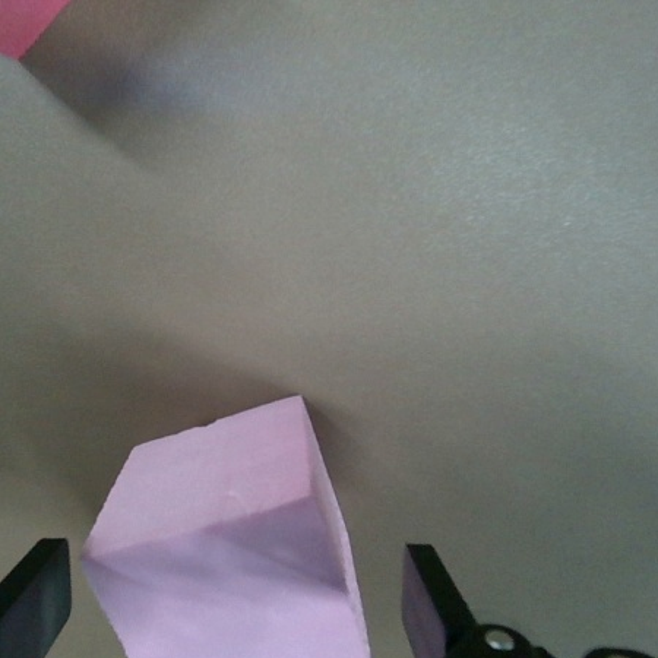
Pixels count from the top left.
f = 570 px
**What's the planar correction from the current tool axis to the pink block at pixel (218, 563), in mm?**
left: 2, then up: 17

